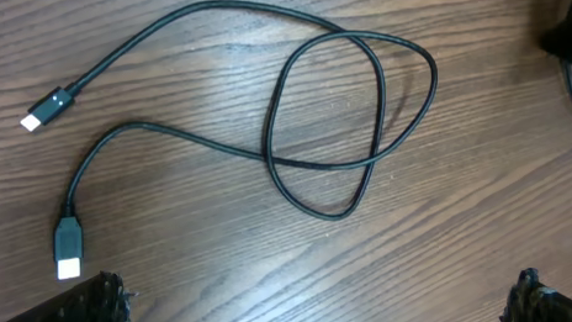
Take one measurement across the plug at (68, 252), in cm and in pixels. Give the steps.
Real span ≈ 3.8 cm
Edge pixels: (68, 217), (68, 278)
Span in the image = 278 - 217 = 61 px
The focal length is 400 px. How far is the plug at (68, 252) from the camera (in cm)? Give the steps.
Depth = focal length * real span / span in the image = 400 * 3.8 / 61 = 24.9 cm
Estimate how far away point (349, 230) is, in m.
0.320
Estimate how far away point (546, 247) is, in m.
0.387
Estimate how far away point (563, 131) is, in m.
0.370
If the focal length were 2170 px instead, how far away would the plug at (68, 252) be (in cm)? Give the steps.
Depth = focal length * real span / span in the image = 2170 * 3.8 / 61 = 135.2 cm
